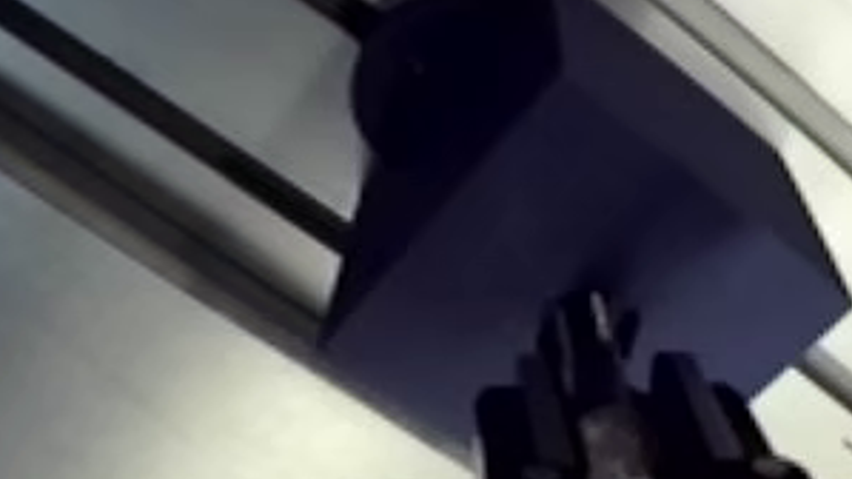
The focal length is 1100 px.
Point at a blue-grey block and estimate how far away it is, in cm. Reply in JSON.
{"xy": [568, 178], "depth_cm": 18.5}
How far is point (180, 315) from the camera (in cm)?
27.9
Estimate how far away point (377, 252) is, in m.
0.21
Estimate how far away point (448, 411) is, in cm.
21.2
